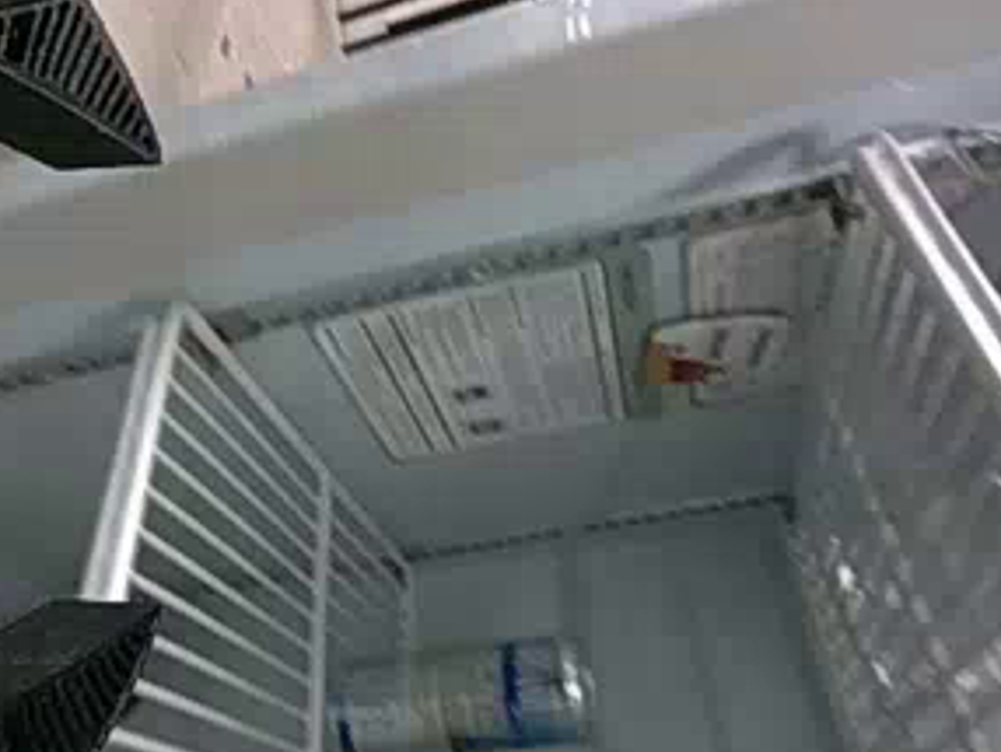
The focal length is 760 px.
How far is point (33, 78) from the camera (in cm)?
13.9
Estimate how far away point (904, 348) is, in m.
0.278
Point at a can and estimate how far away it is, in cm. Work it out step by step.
Location: (463, 701)
Edges: (329, 712), (594, 687)
Size in the image = √((594 - 329)² + (712 - 687)²) = 266 px
True size ≈ 13.0 cm
Depth = focal length · true size / size in the image = 760 · 13.0 / 266 = 37.1 cm
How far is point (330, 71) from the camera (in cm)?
29.1
